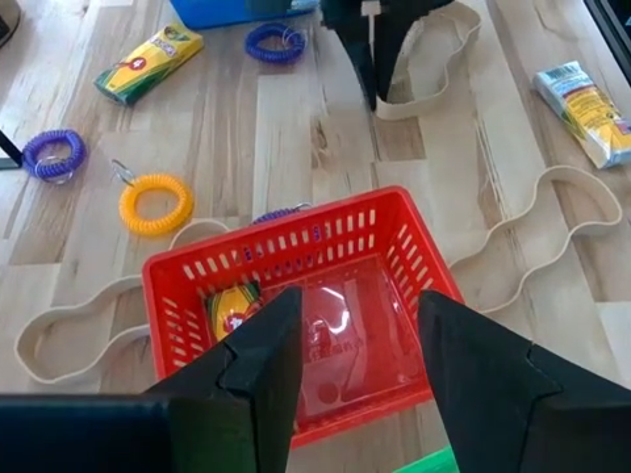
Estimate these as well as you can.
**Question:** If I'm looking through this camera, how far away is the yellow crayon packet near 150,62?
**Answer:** It's roughly 36.7 centimeters from the lens.

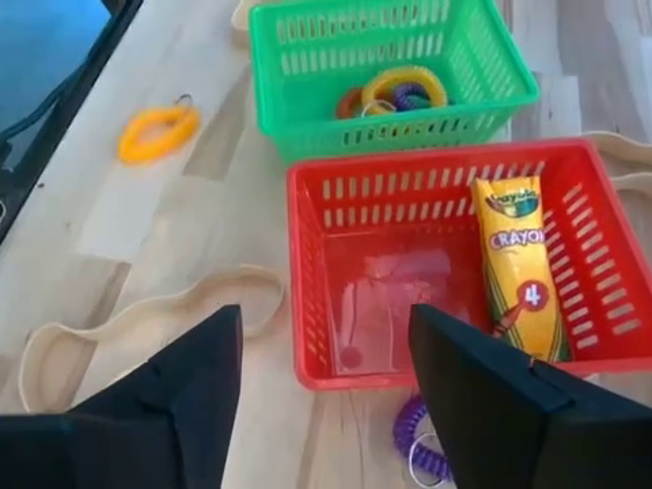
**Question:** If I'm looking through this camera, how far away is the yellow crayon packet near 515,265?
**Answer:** It's roughly 22.0 centimeters from the lens.

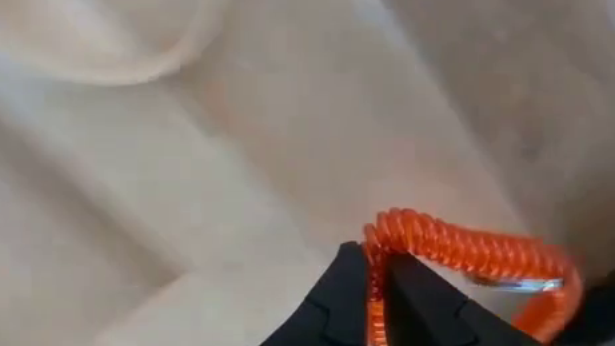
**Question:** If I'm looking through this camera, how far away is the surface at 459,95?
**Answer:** It's roughly 11.3 centimeters from the lens.

